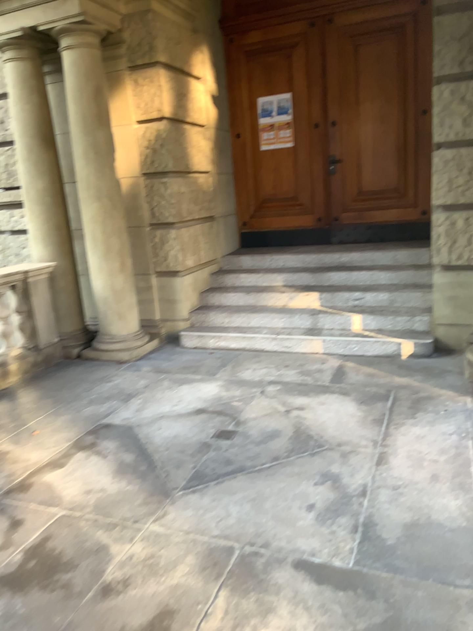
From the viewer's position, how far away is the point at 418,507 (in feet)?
8.18

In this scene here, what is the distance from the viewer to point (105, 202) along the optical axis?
4996 mm

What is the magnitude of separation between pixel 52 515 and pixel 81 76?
378cm

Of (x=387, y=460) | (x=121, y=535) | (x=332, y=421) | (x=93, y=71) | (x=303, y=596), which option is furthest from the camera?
(x=93, y=71)

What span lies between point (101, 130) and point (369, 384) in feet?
11.0

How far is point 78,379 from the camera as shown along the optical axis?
4660mm

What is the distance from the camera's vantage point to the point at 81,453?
3.31m

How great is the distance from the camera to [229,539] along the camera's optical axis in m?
2.37

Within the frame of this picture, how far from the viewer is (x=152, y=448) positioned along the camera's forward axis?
3.30 meters

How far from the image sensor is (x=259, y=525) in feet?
8.07

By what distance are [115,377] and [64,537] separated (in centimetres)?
223

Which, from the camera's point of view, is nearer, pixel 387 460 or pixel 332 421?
pixel 387 460

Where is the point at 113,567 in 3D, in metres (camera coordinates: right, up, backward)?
(-0.53, -1.12, -2.26)

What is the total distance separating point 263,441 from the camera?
3285mm

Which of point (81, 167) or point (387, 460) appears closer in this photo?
point (387, 460)

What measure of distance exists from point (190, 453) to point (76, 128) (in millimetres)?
3217

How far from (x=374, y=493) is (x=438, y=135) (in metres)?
2.98

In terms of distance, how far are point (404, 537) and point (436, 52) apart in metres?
3.75

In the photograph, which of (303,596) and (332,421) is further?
(332,421)

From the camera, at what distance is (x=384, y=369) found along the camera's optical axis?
4312mm

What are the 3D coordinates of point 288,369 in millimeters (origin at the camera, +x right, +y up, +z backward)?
(457, -529, -4500)

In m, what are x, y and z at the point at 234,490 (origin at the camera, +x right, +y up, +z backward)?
(-0.01, -0.97, -2.76)

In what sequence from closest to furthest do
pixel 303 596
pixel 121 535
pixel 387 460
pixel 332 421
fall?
pixel 303 596, pixel 121 535, pixel 387 460, pixel 332 421
